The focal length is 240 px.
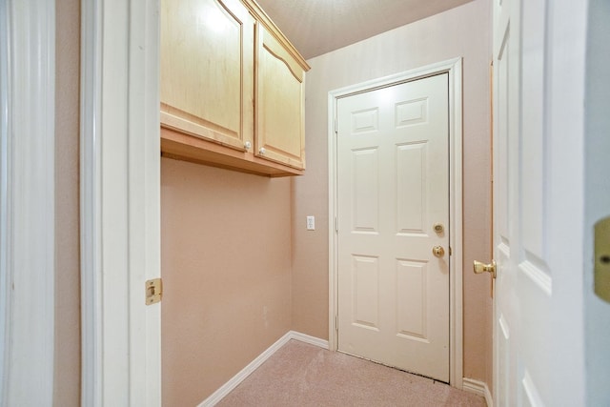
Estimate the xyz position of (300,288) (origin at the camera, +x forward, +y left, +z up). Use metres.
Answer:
(2.16, 0.04, -0.77)

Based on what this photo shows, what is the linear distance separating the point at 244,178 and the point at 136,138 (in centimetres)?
115

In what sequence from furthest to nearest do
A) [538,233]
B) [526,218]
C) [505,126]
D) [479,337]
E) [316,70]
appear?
[316,70] → [479,337] → [505,126] → [526,218] → [538,233]

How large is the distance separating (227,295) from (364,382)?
3.61 ft

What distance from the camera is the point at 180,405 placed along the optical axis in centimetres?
127

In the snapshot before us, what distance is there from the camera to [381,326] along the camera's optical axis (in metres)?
1.83

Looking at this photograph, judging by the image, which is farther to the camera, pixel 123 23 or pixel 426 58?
pixel 426 58

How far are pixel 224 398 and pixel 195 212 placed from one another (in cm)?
118

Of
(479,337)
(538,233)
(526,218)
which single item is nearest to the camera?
(538,233)

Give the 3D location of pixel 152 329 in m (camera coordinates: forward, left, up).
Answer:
(0.60, 0.38, -0.32)

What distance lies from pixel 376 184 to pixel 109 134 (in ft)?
5.45

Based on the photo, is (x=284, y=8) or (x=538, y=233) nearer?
(x=538, y=233)

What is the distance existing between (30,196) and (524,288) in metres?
0.98

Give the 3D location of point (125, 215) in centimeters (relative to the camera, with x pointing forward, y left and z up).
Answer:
(54, 40, -3)

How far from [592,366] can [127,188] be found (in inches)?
30.8

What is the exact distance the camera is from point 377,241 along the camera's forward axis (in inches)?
72.9

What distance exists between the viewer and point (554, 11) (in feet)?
1.13

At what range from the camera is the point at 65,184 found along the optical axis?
19.7 inches

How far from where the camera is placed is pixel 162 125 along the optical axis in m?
0.86

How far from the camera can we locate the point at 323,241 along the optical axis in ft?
6.79

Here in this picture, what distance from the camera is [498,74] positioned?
0.83 m

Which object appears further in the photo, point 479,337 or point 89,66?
point 479,337

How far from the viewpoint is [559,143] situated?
0.32m
